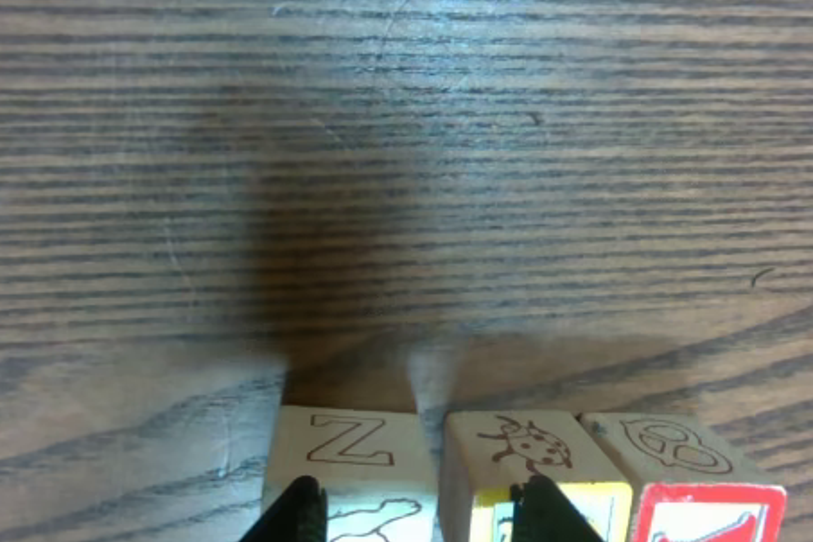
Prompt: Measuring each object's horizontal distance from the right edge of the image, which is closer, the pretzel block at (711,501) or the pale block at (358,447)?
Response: The pretzel block

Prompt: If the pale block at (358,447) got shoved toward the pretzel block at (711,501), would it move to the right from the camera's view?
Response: Yes

